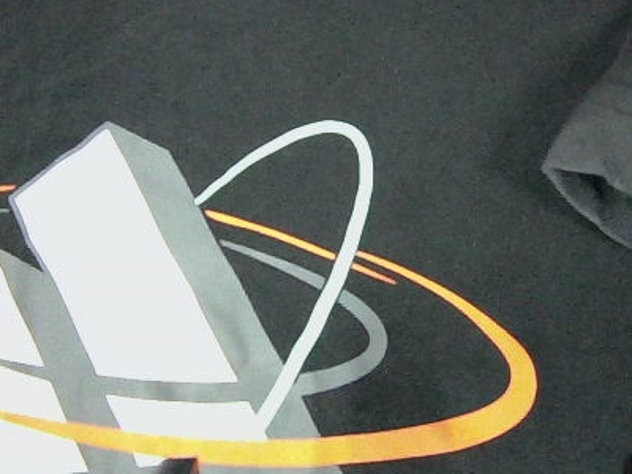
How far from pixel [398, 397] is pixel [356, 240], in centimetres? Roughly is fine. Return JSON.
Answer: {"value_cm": 4}
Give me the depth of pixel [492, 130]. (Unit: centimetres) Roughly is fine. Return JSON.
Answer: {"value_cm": 20}
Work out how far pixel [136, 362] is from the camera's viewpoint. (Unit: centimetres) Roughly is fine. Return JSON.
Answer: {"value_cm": 21}
